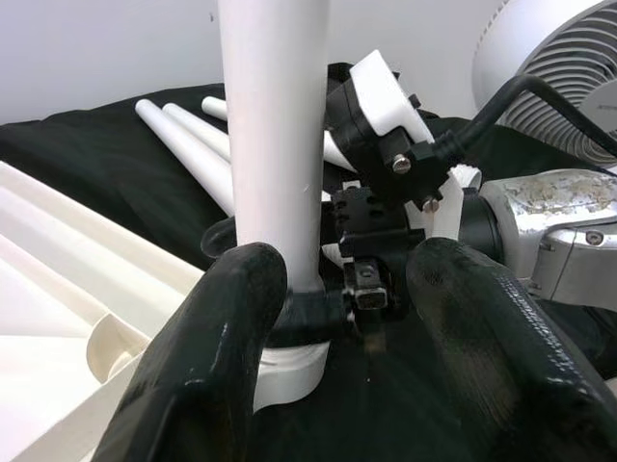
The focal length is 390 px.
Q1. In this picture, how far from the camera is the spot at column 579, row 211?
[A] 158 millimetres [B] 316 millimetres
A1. [A]

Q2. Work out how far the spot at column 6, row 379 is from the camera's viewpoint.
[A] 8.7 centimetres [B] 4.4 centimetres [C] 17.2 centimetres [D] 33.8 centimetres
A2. [C]

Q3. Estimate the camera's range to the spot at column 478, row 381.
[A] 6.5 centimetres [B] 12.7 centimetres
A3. [A]

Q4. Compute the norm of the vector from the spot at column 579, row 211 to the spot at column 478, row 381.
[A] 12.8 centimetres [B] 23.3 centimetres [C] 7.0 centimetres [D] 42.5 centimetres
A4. [A]

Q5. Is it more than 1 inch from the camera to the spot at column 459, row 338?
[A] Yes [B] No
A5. [A]

